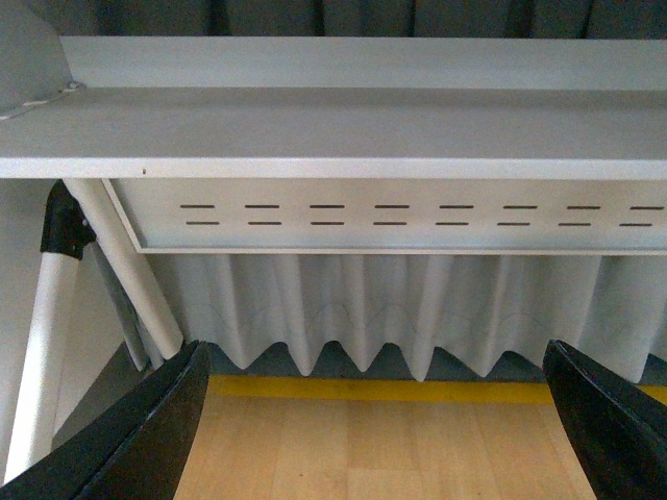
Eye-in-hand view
Of point (334,348) and point (220,84), the one in front from the camera's view is point (220,84).
Comparing point (584,26) with point (215,165), the nearer to the camera is point (215,165).
Going straight from point (584,26) to point (334,348) covers 63.9 centimetres.
